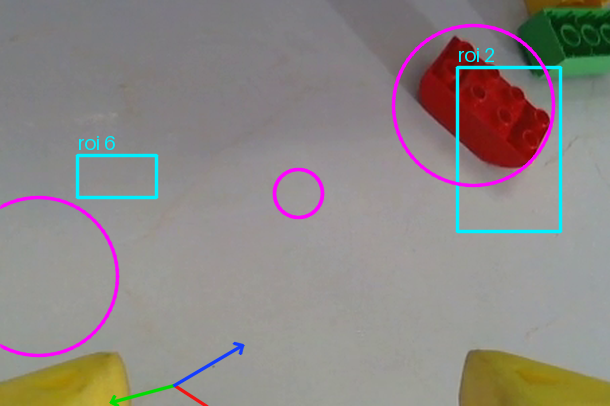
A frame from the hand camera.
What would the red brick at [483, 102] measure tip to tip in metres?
In real life, the red brick at [483, 102] is about 0.063 m long.
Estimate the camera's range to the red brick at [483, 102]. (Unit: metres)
From the lens, the red brick at [483, 102] is about 0.237 m away.
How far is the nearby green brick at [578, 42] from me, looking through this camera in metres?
From the lens, the nearby green brick at [578, 42] is about 0.277 m away.
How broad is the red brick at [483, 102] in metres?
To fit around the red brick at [483, 102], the fingers should spread 0.036 m.
